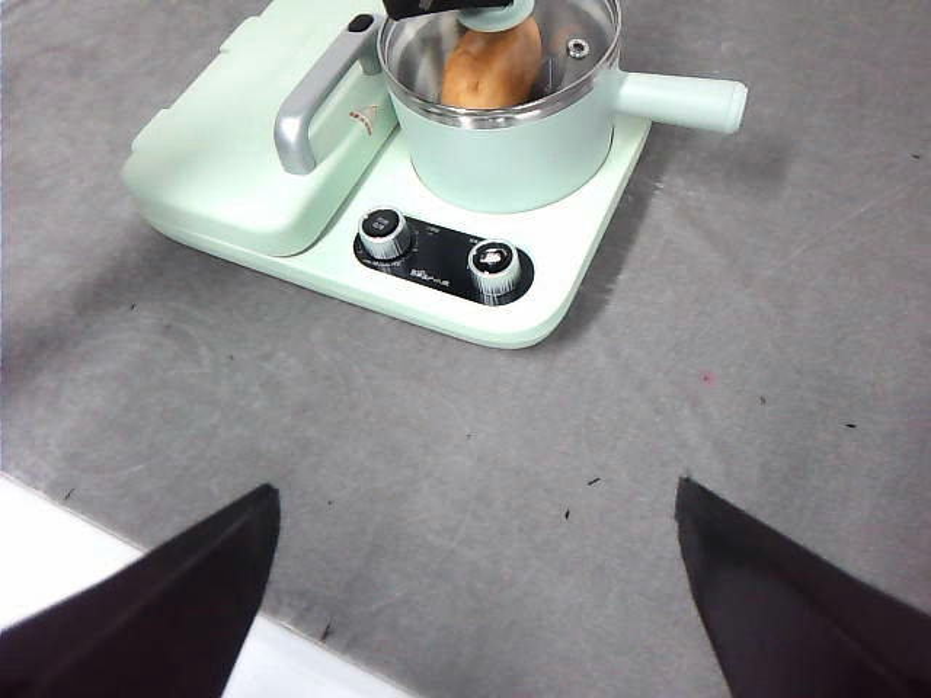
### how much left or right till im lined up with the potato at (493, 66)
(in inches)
0.4 inches to the right

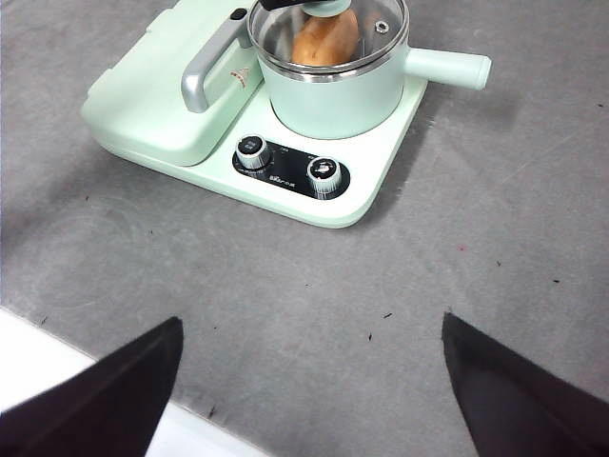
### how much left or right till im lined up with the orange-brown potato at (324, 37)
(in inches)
0.5 inches to the right

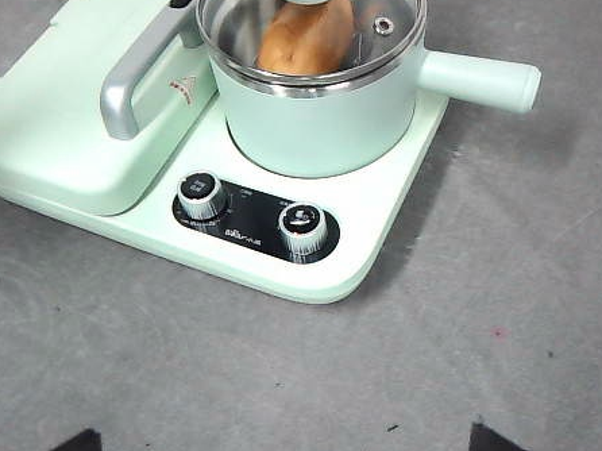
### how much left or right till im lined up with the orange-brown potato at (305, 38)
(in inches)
0.6 inches to the right

